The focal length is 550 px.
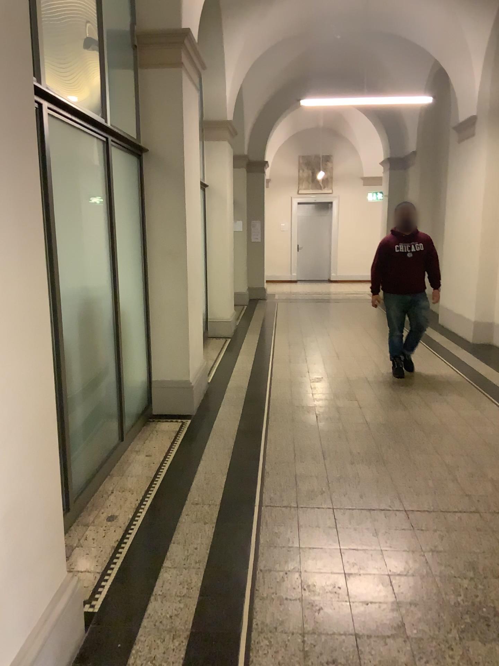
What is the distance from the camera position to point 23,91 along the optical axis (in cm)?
159

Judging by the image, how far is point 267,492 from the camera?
10.9 feet

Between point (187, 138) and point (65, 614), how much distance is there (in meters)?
3.51

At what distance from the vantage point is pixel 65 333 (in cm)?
291

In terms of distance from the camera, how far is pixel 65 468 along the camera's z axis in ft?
6.74

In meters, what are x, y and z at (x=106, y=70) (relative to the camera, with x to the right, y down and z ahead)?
(-1.07, -1.92, 4.16)

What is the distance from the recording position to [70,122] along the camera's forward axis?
2885 millimetres

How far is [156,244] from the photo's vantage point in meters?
4.51

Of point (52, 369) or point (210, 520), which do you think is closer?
point (52, 369)

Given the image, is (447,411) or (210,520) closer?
(210,520)

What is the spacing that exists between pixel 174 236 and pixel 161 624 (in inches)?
118

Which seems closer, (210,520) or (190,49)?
(210,520)

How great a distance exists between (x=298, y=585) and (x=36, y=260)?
177 cm

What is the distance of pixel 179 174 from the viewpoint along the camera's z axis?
14.5 feet

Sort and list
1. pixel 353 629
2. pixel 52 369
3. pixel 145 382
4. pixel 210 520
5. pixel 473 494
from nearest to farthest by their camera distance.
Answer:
pixel 52 369, pixel 353 629, pixel 210 520, pixel 473 494, pixel 145 382

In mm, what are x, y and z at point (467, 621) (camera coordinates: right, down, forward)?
(880, 1187, 2215)

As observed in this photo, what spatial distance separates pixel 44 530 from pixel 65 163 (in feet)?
6.06

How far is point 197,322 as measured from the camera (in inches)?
187

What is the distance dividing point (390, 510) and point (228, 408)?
2019mm

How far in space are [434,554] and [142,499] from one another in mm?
1617

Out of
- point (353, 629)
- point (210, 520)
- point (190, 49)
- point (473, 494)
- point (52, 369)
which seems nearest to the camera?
point (52, 369)

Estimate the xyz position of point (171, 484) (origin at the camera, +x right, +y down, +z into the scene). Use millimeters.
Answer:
(-480, 986, 3445)

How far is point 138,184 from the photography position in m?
4.42
